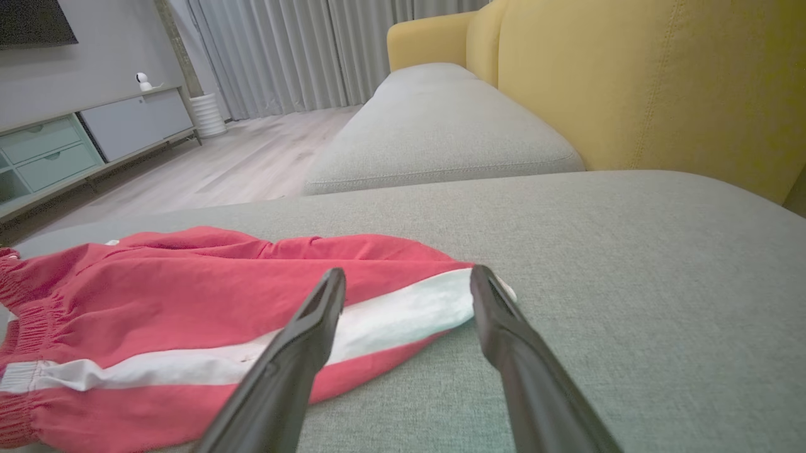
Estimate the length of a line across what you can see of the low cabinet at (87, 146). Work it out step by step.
Actual size ≈ 36.7 cm
Endpoints: (72, 111), (99, 174)
Size in pixels = √((99 - 72)² + (174 - 111)²) = 69 px
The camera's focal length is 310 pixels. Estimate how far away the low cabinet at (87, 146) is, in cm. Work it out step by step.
Distance = focal length × actual size / size in pixels = 310 × 36.7 / 69 = 164.9 cm
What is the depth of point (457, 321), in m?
0.18
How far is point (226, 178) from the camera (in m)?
1.79
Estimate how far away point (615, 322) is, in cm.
18.5
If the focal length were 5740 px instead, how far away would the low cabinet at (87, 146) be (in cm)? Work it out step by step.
Distance = focal length × actual size / size in pixels = 5740 × 36.7 / 69 = 3053.0 cm
